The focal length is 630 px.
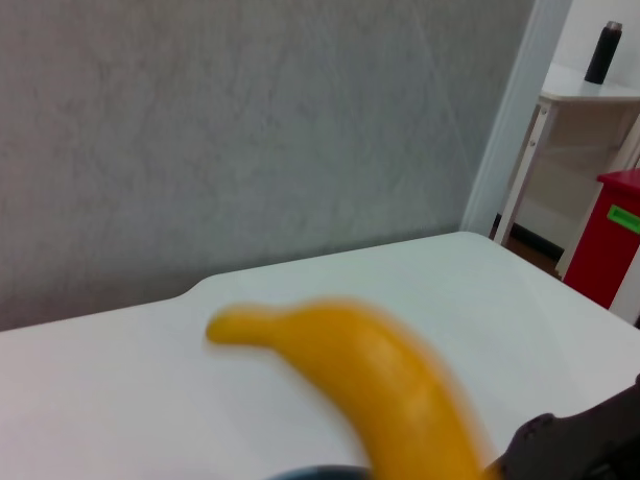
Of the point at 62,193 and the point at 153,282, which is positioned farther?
the point at 153,282

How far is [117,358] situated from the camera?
482 millimetres

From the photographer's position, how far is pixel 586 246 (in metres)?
1.734

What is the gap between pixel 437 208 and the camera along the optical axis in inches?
31.19

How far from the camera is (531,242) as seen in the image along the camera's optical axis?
8.350 ft

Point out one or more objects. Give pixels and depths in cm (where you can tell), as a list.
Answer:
- red cabinet (620, 230): 163.5 cm
- dark bottle (607, 37): 205.2 cm
- banana (370, 366)

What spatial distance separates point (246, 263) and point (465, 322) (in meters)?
0.225

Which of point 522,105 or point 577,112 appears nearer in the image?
point 522,105

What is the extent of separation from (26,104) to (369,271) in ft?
1.203

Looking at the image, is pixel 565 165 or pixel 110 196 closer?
pixel 110 196

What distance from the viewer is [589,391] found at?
54.9cm

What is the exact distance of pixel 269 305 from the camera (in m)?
0.584

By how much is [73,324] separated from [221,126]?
8.12 inches

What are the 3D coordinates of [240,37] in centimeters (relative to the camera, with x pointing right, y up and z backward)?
(-6.6, 16.8, -52.8)

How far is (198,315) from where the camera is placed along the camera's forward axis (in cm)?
55.1

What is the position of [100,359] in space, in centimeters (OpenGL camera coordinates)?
(-16.5, -9.0, -47.8)

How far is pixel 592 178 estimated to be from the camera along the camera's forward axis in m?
2.280

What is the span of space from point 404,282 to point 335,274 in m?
0.074
